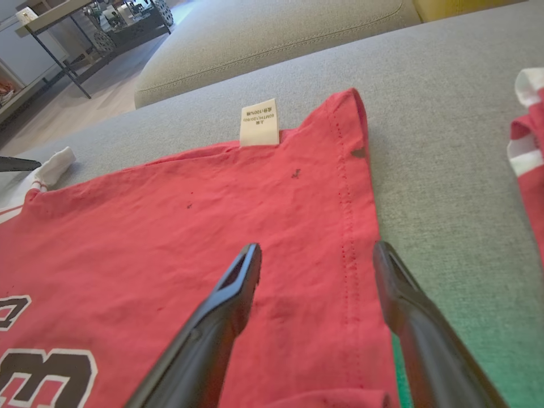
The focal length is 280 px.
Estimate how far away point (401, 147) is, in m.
0.159
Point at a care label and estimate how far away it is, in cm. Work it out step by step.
Position in the image: (259, 121)
Endpoints: (240, 123), (278, 121)
Span in pixels = √((278 - 240)² + (123 - 121)²) = 38 px
Real span ≈ 2.7 cm
Depth = focal length · real span / span in pixels = 280 · 2.7 / 38 = 19.9 cm
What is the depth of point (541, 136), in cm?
10.4
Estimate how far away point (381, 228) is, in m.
0.133
